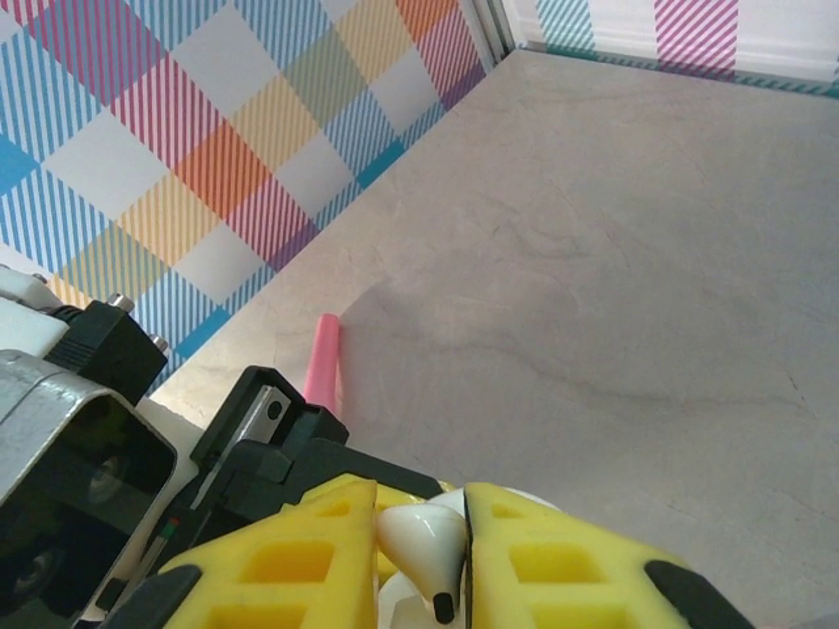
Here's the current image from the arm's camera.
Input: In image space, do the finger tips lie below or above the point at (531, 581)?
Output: above
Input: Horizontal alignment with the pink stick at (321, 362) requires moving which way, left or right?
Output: left
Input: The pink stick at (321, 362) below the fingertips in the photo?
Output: no
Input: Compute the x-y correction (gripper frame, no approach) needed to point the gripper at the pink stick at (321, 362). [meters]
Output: left 0.093 meters and down 0.191 meters
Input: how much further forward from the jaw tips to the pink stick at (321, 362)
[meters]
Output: roughly 0.365 meters
